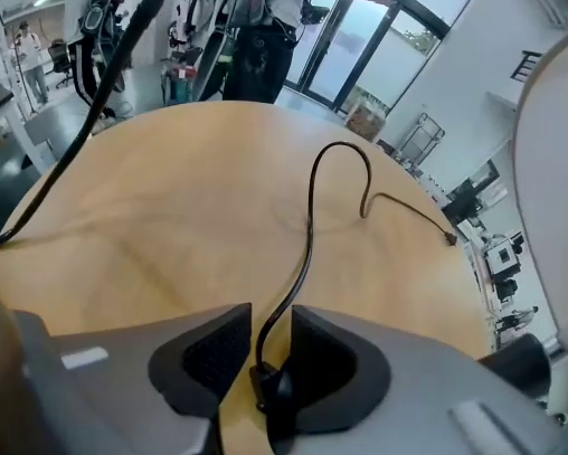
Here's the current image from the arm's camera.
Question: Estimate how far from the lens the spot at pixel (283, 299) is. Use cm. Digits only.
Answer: 13.2

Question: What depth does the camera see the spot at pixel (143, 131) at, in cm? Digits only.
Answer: 16.3

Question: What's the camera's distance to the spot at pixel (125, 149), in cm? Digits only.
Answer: 14.0

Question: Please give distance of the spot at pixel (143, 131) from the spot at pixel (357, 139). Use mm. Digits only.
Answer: 469

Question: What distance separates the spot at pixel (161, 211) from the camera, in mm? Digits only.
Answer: 127

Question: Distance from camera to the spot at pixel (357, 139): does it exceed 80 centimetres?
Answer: no

